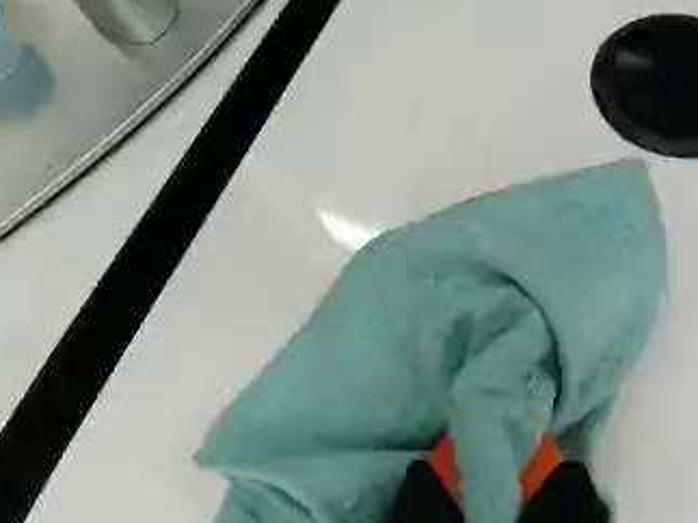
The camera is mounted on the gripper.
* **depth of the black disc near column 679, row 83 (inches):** 9.8
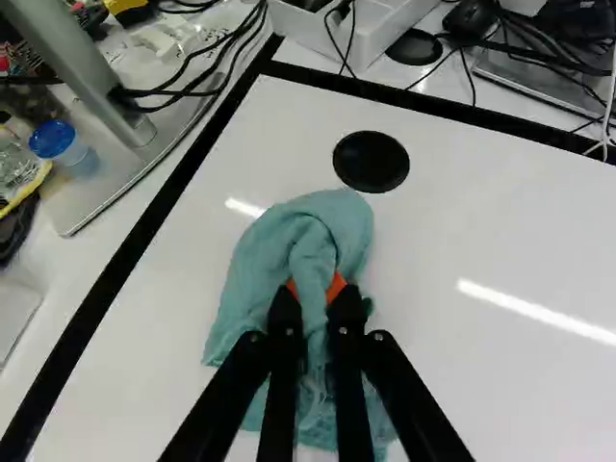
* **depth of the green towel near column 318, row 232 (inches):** 6.6
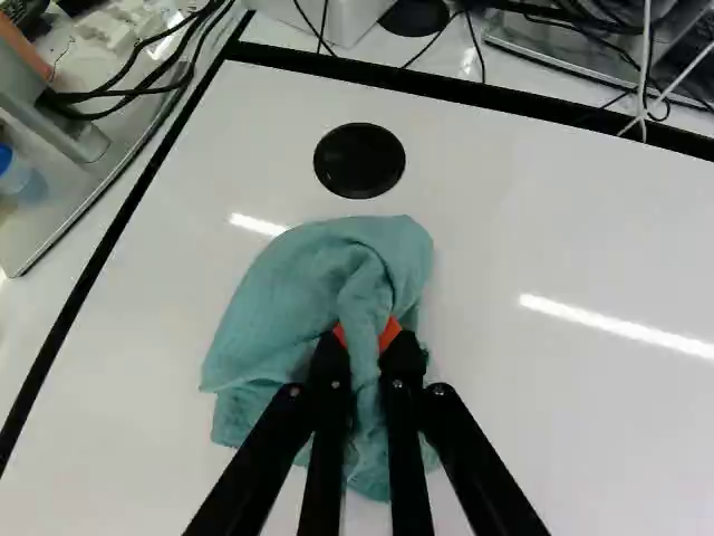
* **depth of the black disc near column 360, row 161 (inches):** 10.2
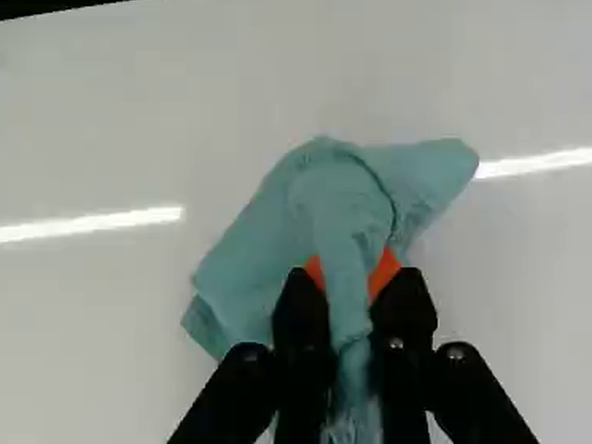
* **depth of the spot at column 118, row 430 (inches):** 11.3
